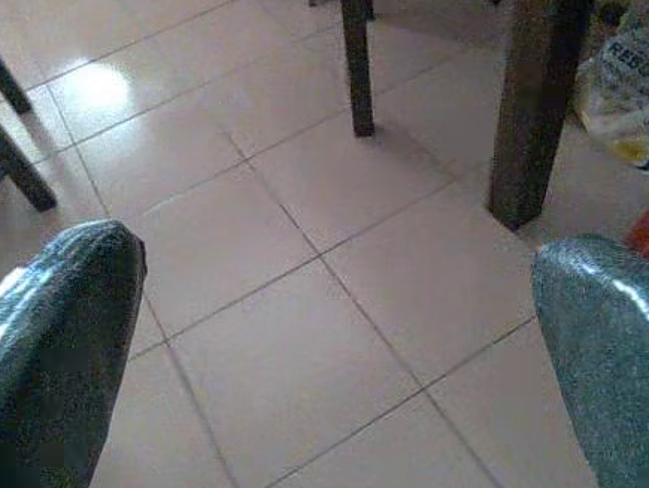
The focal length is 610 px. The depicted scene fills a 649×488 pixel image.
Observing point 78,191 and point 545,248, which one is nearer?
point 545,248

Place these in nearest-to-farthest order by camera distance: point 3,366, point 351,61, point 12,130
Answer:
point 3,366
point 351,61
point 12,130

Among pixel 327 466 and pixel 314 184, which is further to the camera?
pixel 314 184

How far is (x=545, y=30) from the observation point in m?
0.666

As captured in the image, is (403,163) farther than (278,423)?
Yes

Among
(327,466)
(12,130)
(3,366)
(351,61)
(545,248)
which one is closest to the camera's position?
(3,366)

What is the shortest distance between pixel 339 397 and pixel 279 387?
0.087 metres

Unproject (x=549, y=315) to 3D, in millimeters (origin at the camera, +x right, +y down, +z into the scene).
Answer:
(36, 11, 97)

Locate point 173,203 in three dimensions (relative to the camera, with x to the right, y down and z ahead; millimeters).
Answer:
(-273, -74, 1088)

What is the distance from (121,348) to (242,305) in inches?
33.97

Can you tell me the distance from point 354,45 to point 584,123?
432mm

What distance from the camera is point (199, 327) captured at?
93.6 cm

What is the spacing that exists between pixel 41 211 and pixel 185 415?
1.718 feet

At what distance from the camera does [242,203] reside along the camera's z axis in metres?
1.066

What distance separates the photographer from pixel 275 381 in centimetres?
87.3

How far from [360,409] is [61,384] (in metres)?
0.801

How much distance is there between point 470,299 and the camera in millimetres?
903

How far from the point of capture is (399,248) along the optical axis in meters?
0.969

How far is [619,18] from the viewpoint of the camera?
103.6 cm

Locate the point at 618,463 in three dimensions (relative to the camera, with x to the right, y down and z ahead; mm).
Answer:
(37, 28, 79)

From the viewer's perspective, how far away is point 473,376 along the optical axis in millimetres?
844

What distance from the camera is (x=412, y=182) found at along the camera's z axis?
1041mm

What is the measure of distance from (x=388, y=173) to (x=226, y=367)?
1.423 feet
